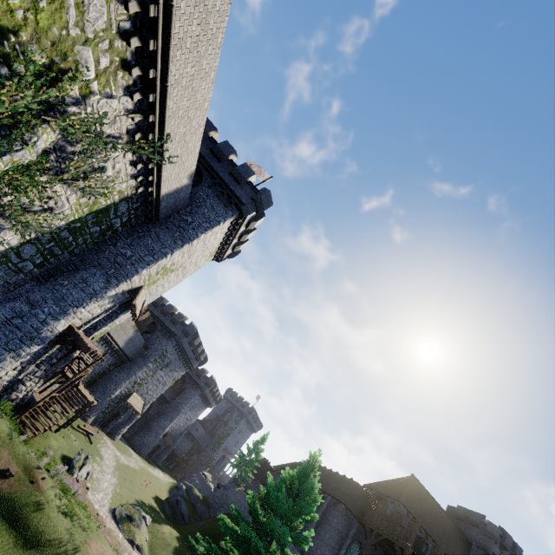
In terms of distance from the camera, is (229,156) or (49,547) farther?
(229,156)

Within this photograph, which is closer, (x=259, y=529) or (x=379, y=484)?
(x=259, y=529)

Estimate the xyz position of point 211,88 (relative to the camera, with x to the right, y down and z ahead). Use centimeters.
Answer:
(-304, -870, 1273)

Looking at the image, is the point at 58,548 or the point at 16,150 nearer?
the point at 16,150

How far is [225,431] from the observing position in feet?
247

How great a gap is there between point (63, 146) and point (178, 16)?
6250 millimetres

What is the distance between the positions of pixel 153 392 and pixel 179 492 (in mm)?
13853

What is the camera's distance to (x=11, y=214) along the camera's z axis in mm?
10867

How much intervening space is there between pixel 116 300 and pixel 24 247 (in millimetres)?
6764

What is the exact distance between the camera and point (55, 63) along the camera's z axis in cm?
821

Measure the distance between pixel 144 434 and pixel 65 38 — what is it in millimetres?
57071

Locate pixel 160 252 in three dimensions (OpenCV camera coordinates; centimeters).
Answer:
(-807, -171, 1920)

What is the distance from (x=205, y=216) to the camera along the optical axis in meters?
21.6

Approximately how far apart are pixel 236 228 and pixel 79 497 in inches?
825

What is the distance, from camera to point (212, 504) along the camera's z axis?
3806 centimetres

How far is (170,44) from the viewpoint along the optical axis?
378 inches

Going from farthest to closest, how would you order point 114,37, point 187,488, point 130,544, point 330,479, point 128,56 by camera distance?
point 187,488 → point 330,479 → point 130,544 → point 128,56 → point 114,37

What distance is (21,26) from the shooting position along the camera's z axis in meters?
7.04

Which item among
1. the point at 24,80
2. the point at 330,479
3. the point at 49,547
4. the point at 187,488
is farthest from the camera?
the point at 187,488

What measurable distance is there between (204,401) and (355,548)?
38.4 m

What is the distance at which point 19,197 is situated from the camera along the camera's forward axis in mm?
10500

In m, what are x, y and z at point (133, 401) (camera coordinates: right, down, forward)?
(-20.31, 17.50, 39.03)

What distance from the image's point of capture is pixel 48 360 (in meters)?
19.6
